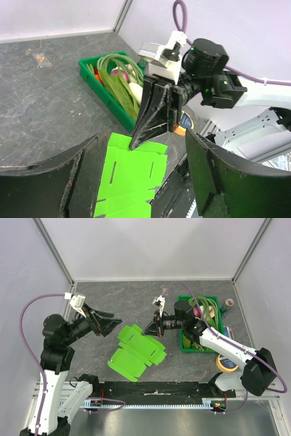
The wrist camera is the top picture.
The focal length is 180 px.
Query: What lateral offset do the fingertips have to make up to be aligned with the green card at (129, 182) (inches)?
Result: For the green card at (129, 182): 1.2 inches to the left.
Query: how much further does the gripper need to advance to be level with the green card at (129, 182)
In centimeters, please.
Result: The green card at (129, 182): 2.4 centimeters.
